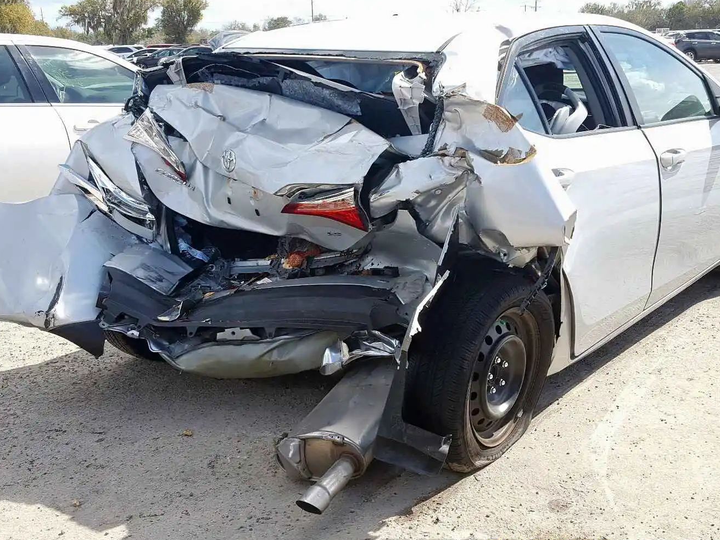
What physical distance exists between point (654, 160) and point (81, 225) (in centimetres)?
272

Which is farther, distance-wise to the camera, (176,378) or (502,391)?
(176,378)

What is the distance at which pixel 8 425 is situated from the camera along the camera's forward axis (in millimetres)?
3697

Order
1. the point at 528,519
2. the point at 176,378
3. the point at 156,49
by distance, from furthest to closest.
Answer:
the point at 156,49, the point at 176,378, the point at 528,519

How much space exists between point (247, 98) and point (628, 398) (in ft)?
7.28

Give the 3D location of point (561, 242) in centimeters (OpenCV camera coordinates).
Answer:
(71, -10, 280)

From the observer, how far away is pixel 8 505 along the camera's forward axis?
119 inches

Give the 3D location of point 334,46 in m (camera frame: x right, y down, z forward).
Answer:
(-0.11, -0.97, 3.45)

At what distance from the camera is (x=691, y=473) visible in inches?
122

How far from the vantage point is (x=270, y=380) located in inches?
160

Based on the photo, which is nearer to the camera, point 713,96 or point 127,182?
point 127,182

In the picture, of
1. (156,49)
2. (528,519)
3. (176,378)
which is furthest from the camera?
(156,49)

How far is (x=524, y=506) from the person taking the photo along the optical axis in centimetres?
291

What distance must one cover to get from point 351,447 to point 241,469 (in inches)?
25.0

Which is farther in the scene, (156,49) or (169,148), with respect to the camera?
(156,49)

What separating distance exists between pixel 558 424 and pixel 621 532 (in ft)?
2.65

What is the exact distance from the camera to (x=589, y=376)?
13.1 ft

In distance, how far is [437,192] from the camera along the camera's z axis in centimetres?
282

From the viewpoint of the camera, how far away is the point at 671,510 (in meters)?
2.86

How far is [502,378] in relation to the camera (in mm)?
3174

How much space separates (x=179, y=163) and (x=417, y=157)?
1138 millimetres

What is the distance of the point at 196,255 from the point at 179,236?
0.42ft

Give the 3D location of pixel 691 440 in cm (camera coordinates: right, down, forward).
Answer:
(140, 72, 334)
